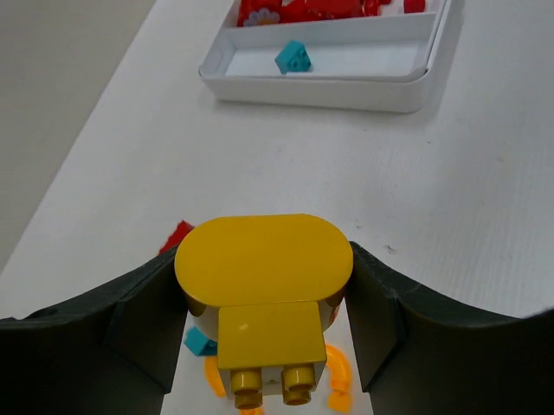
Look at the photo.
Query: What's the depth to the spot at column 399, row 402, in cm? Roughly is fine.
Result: 8 cm
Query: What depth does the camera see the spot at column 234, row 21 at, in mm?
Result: 450 mm
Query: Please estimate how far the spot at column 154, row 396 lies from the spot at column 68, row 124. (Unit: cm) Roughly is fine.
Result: 54 cm
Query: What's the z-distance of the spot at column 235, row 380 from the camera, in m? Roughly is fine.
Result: 0.10 m
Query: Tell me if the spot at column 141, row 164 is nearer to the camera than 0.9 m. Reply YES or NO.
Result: YES
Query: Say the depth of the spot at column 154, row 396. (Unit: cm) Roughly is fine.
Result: 10 cm
